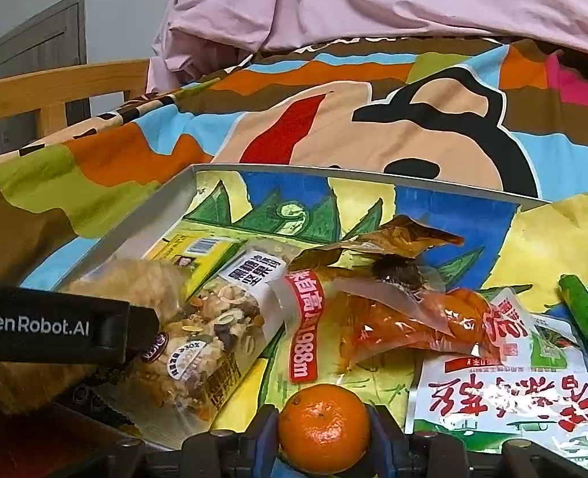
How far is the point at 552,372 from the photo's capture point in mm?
161

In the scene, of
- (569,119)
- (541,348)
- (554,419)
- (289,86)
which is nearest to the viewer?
(554,419)

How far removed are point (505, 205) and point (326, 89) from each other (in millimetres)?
241

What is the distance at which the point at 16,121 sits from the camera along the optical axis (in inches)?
60.82

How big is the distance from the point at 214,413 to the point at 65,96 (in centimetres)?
57.9

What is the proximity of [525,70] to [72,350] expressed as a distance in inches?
19.15

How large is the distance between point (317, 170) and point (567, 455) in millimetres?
272

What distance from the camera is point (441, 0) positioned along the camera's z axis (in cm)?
50.6

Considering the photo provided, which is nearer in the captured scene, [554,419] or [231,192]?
[554,419]

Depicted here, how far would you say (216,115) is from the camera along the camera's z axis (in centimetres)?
44.9

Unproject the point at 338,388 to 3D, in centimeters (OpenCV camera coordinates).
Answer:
(1.4, 4.9, 13.5)

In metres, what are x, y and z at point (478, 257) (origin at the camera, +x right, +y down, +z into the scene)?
(0.131, 0.010, 0.286)

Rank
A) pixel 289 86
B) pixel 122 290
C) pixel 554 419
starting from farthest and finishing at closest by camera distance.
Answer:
pixel 289 86 > pixel 122 290 > pixel 554 419

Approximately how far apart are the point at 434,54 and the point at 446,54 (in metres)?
0.015

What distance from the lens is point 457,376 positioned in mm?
178

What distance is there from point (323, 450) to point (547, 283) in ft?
0.718

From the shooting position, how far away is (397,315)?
0.193 m

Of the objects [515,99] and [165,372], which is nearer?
[165,372]

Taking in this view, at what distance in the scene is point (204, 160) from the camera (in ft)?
1.358

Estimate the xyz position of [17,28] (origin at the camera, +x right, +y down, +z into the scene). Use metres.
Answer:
(-1.161, -0.945, 1.366)

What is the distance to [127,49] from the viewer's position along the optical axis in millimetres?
1152

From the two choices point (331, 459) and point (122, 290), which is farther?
point (122, 290)

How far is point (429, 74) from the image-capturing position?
0.424m
